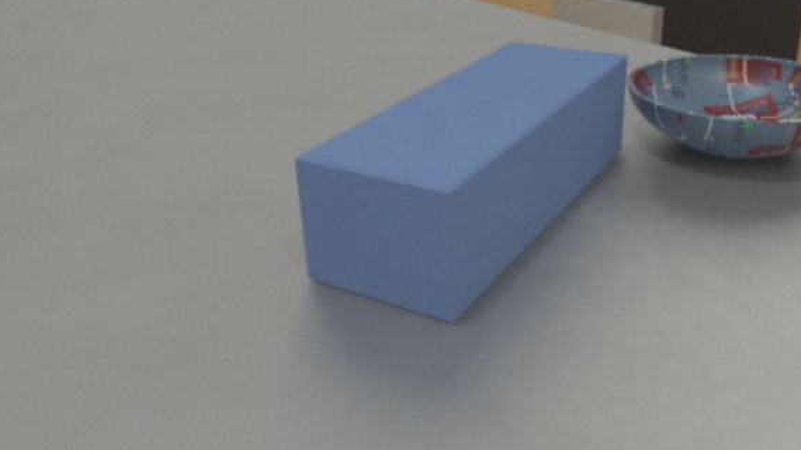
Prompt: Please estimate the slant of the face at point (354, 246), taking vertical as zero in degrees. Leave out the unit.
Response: 0

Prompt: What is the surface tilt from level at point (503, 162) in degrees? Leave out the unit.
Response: 89

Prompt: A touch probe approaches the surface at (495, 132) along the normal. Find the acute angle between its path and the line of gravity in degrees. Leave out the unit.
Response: 0

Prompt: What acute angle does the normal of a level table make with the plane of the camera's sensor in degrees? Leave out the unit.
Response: 27

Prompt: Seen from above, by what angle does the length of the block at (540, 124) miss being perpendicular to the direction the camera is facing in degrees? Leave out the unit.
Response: 57

